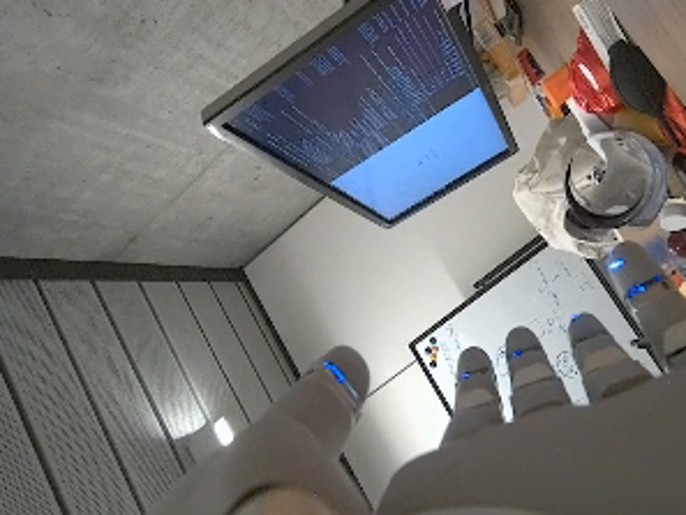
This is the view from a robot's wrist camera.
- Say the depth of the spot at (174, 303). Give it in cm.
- 225.4cm
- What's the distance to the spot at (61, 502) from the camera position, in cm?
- 145.2cm
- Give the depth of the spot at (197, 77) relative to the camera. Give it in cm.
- 156.6cm
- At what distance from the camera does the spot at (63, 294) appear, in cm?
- 187.2cm
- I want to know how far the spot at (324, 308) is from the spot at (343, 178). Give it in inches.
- 63.2in
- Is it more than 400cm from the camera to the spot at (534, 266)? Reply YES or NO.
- NO
